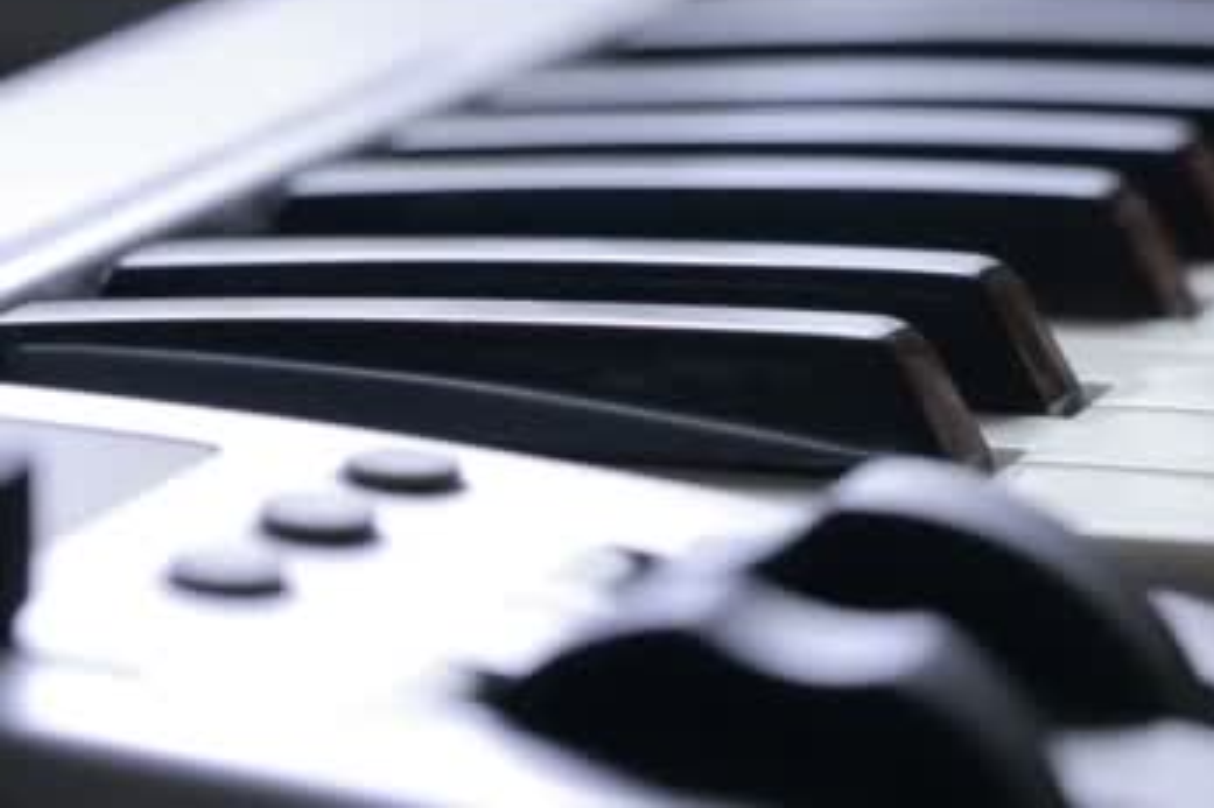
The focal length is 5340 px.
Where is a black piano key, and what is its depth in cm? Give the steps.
Location: (652, 274)
Opposite edges: (120, 260), (1044, 323)
Apparent size = sqrt((1044 - 120)^2 + (323 - 260)^2) = 926 px
Real size ≈ 6.5 cm
Depth = focal length * real size / apparent size = 5340 * 6.5 / 926 = 37.5 cm
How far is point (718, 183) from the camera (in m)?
0.403
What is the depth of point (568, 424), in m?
0.354
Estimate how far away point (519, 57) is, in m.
0.464
